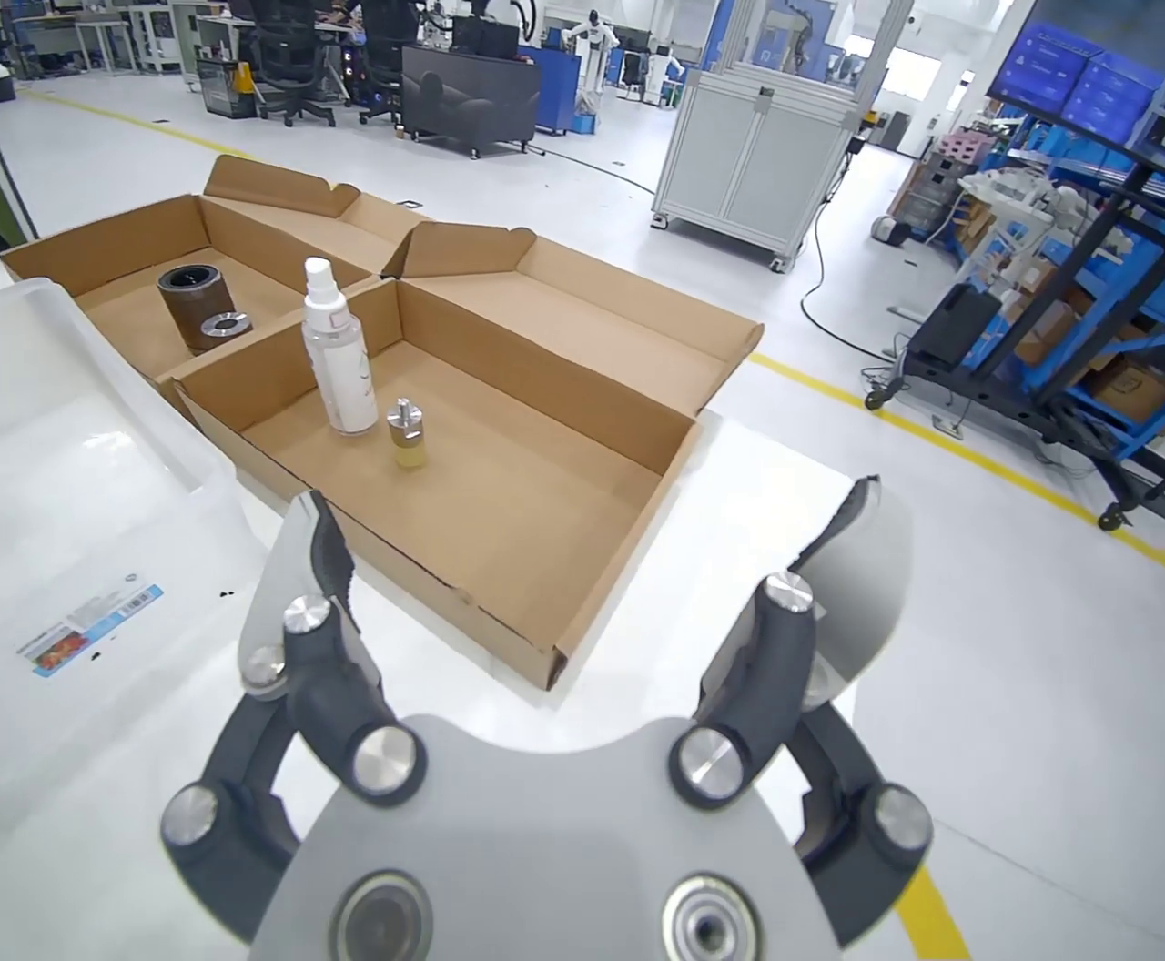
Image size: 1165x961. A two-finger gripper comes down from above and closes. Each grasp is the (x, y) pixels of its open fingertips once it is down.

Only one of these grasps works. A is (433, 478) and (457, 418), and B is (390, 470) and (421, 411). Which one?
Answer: B

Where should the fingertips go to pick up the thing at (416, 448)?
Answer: [[377, 443], [437, 435]]

